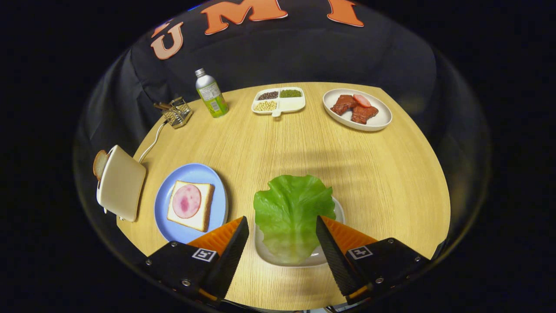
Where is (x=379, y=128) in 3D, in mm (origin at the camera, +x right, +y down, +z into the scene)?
(234, -92, 274)

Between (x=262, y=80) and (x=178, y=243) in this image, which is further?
(x=262, y=80)

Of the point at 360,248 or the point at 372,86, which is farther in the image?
the point at 372,86

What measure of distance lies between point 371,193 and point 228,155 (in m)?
0.312

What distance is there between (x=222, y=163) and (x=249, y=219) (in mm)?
160

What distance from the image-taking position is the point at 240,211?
232 millimetres

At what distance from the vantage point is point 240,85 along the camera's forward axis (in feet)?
1.931

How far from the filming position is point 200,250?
65 mm

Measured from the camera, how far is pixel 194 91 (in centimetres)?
64.0

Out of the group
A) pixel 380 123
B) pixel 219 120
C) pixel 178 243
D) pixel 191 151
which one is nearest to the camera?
pixel 178 243

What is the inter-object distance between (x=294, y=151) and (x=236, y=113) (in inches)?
10.33

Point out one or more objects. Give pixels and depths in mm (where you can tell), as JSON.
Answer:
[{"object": "square white bread slice", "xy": [204, 208], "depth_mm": 220}, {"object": "light wooden table", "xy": [369, 165], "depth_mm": 249}, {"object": "round pink ham slice", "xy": [186, 201], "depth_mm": 224}, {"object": "cream-coloured toaster", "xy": [121, 182]}, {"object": "round pale blue plate", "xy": [217, 182]}, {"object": "green-labelled metal bottle", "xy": [211, 93], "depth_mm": 339}]

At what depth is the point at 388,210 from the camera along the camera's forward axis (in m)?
0.189

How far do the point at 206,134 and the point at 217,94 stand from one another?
14.6 centimetres

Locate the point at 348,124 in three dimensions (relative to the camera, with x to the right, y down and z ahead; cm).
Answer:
(15.5, -10.0, 29.8)

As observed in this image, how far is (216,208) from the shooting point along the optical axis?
0.233 metres

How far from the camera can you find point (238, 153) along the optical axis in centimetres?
31.5

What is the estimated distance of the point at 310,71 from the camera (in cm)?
48.1
